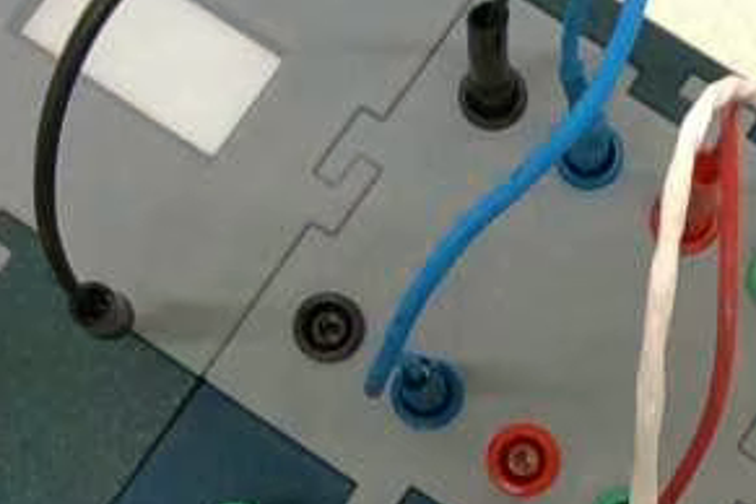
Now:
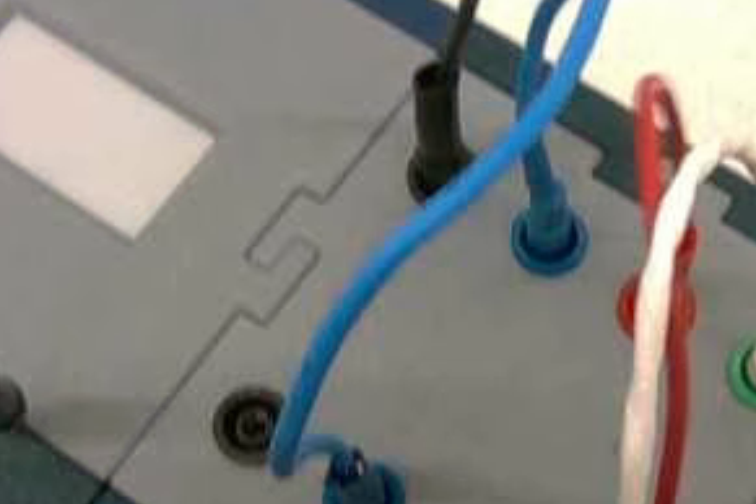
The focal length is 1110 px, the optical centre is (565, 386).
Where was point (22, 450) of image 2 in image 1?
[127, 349]
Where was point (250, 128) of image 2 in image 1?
[314, 50]
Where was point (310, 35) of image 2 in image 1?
out of view
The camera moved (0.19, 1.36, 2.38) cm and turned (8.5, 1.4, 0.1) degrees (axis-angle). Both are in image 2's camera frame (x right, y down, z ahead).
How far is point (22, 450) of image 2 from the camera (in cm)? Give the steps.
In image 1: (127, 349)
Lens distortion: small
Without the rotation = (127, 349) rotated by (-8.5, -1.4, -0.1) degrees = (93, 516)
Parallax in x = 93 - 22 = 71 px
Pixels from centre = 93 - 565 = -472 px
Depth = (focal length × move right - pixels from centre × move ahead) / parallax = (1110 × 0.19 - (-472) × 2.38) / 71 = (210.9 - (-1123.36)) / 71 = 1334.26 / 71 = 18.8 cm
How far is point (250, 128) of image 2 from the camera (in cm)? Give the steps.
In image 1: (314, 50)
Lens distortion: small
Without the rotation = (314, 50) rotated by (-8.5, -1.4, -0.1) degrees = (294, 222)
Parallax in y = 222 - 128 = 94 px
Pixels from centre = 222 - 386 = -164 px
Depth = (focal length × move down - pixels from centre × move ahead) / parallax = (1110 × 1.36 - (-164) × 2.38) / 94 = (1509.6 - (-390.32)) / 94 = 1899.92 / 94 = 20.2 cm
